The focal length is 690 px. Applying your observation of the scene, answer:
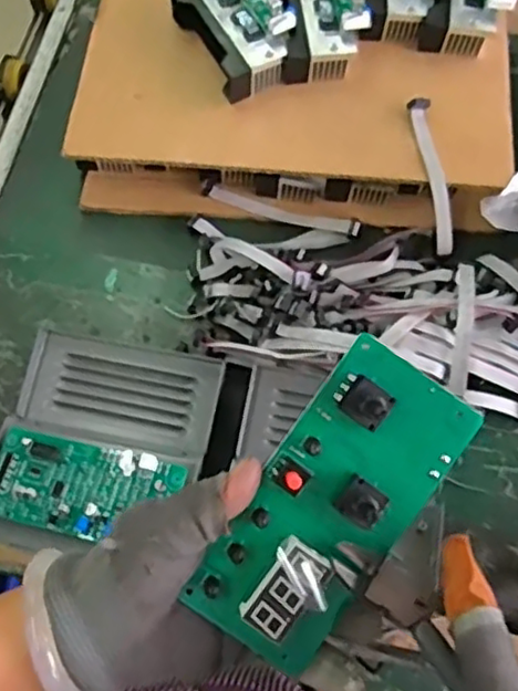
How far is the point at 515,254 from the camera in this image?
0.65 meters

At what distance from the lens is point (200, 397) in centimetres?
53.8

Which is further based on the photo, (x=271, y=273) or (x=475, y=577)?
(x=271, y=273)

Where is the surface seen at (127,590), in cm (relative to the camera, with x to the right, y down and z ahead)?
(-5.3, 9.8, 27.6)

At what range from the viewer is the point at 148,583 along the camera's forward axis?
0.28m

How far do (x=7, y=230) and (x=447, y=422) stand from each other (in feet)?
1.67

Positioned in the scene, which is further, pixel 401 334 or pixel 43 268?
pixel 43 268

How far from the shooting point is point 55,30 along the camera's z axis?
760 mm

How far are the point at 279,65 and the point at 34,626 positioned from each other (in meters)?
0.52

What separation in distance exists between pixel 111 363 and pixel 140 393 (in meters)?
0.04

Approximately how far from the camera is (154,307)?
2.048 feet

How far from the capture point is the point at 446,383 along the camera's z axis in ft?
1.86

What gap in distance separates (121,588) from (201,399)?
267mm

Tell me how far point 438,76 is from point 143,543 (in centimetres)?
53.9

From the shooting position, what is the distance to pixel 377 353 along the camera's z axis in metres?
0.29

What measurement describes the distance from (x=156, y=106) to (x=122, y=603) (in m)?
0.49

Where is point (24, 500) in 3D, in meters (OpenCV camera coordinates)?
(-0.165, 0.109, 0.482)

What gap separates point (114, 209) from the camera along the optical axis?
665 millimetres

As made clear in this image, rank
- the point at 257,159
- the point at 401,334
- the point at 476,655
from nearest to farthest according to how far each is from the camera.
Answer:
1. the point at 476,655
2. the point at 401,334
3. the point at 257,159

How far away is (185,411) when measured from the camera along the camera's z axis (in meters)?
0.54

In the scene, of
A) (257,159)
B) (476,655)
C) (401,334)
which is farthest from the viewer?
(257,159)

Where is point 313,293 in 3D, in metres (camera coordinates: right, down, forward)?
(0.046, -0.044, 0.587)

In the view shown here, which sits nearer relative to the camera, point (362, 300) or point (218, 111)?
point (362, 300)
